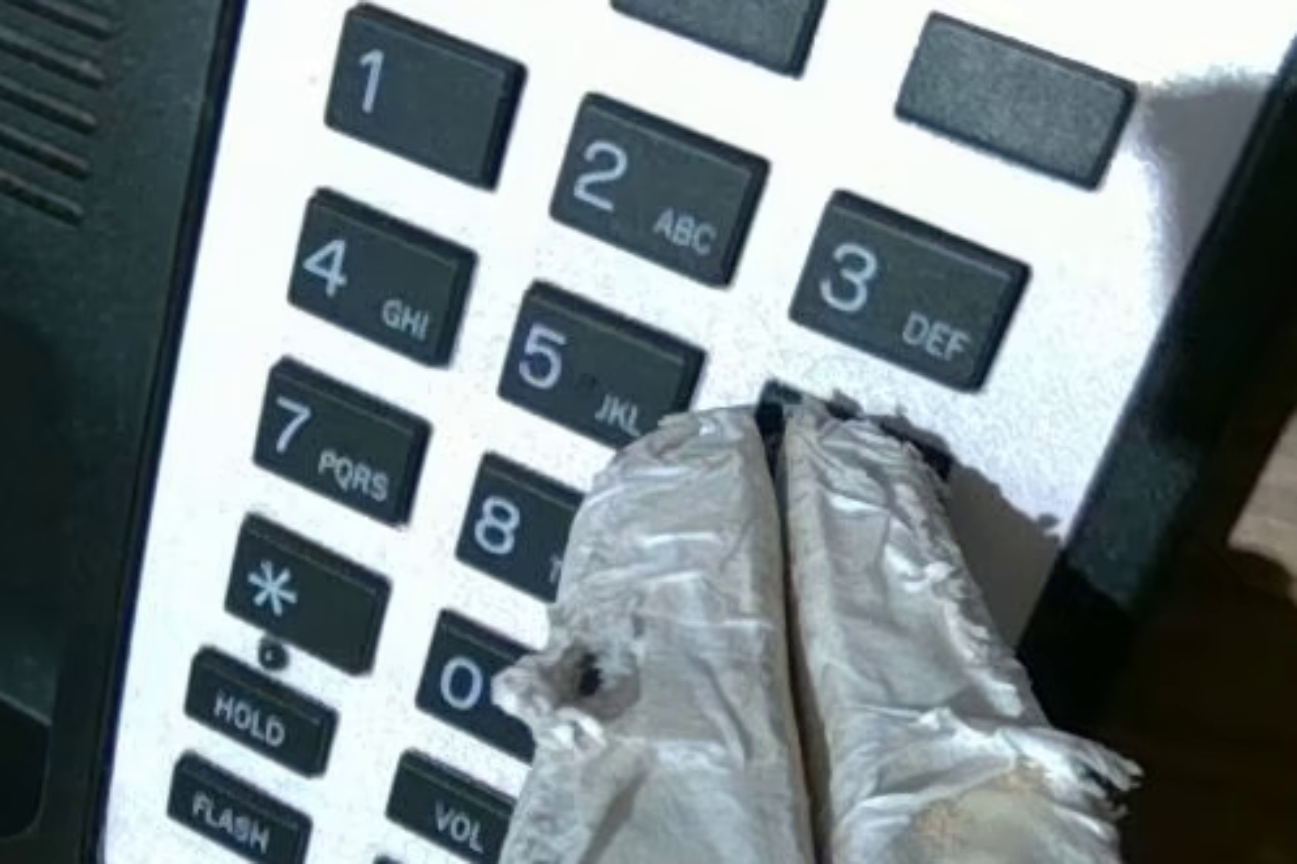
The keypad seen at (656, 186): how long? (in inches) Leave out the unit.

0.6

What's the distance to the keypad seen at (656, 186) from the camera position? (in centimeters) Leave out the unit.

12.6

